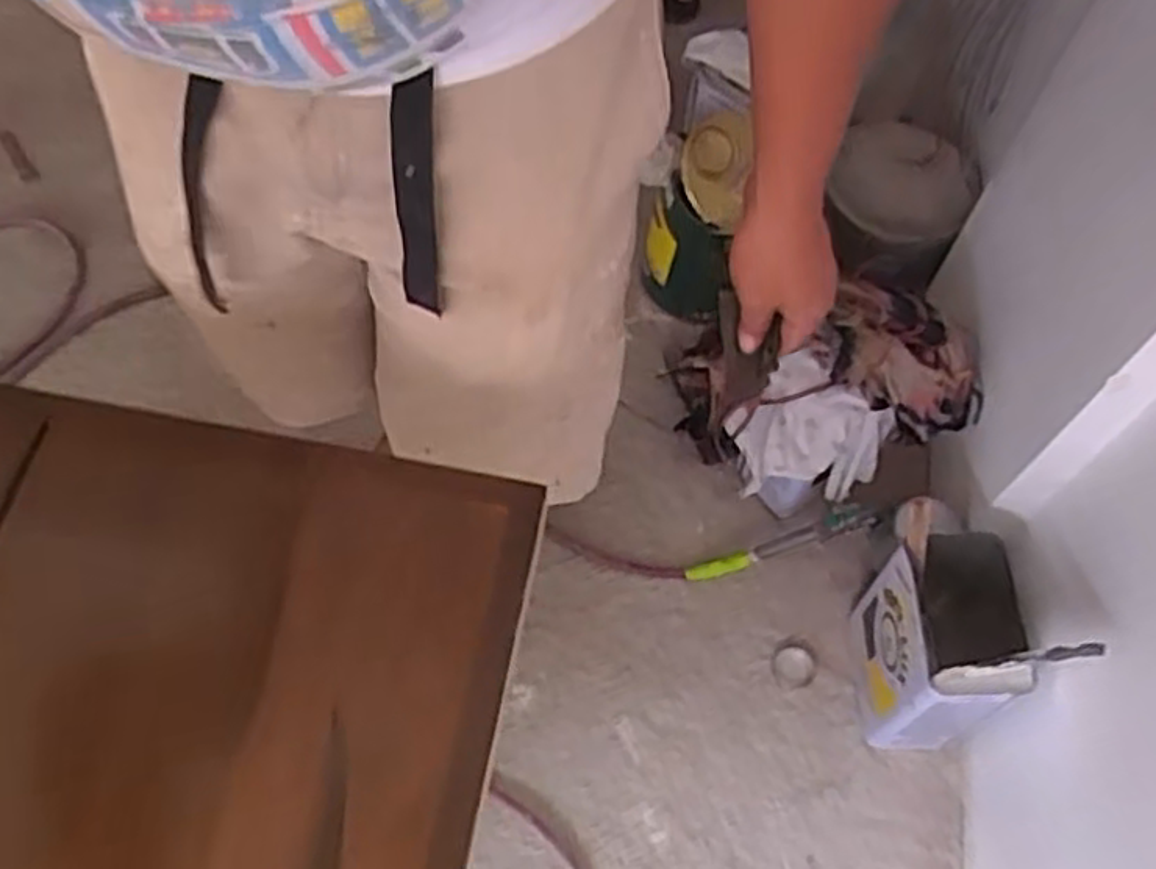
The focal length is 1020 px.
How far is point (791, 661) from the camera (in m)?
1.238
